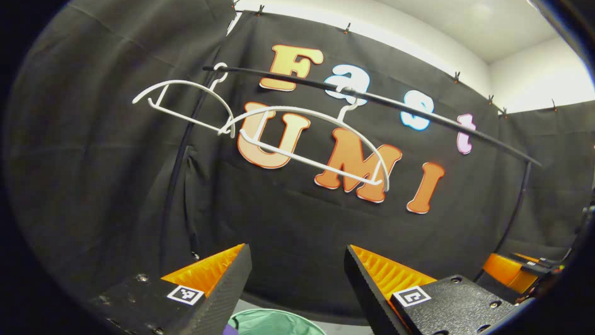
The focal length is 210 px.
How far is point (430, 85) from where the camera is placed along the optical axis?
76.1cm

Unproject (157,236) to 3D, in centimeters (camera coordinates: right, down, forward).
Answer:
(-61.5, 36.0, 68.6)

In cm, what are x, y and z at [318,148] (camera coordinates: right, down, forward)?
(8.4, -8.5, 79.0)

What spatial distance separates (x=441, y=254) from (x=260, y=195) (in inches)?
35.96

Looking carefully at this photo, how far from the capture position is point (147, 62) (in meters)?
0.450

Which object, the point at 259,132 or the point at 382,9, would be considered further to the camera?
the point at 382,9

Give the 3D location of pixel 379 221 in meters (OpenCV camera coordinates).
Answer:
(0.358, 0.273, 0.806)

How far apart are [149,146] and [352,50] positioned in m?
1.004

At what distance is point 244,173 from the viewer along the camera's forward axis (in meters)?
0.855

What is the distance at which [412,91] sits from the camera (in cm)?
77.0

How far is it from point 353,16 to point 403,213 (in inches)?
62.68

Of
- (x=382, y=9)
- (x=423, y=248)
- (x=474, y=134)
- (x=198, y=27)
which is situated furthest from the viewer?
(x=382, y=9)

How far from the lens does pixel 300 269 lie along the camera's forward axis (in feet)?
2.722

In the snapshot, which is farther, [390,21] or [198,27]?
[390,21]

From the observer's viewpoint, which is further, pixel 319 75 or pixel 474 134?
pixel 319 75

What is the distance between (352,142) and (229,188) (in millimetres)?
582

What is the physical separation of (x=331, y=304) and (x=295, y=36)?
1556mm

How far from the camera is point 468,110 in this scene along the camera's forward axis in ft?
2.389

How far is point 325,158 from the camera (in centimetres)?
78.8

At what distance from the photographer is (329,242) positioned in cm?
81.2

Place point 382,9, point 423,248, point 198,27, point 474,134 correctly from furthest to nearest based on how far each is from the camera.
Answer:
1. point 382,9
2. point 423,248
3. point 198,27
4. point 474,134

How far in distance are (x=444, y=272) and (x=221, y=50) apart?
5.535 ft

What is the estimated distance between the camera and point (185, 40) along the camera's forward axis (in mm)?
567
